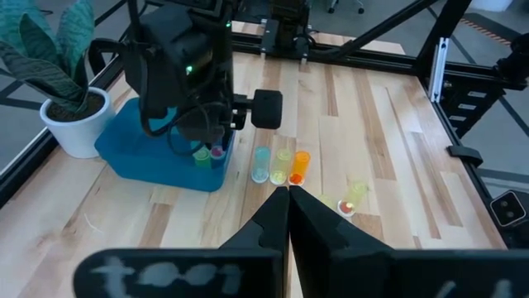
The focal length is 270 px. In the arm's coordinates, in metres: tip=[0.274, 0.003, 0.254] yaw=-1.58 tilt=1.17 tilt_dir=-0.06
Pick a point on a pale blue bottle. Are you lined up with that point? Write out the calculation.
Pale blue bottle: at (260, 164)
Where the gripper would land if lowered vertically: below the image
Gap right in the image ≈ 0.002 m
Gap up in the image ≈ 0.212 m
Image right, in the arm's axes = (cos(yaw), sin(yaw)) = (cos(-1.58), sin(-1.58)) = (-0.009, -1.000)
Image up, in the arm's axes = (-sin(yaw), cos(yaw)) = (1.000, -0.009)
Move = gap right × image right + gap up × image up = 0.002 × (-0.009, -1.000) + 0.212 × (1.000, -0.009) = (0.212, -0.004) m
Goal = tip + move = (0.274, 0.003) + (0.212, -0.004) = (0.486, -0.001) m
Length of the move = √(0.212² + (-0.004)²) = 0.212 m
Lined up (within 0.02 m)? 0.212 ≥ 0.02, so no
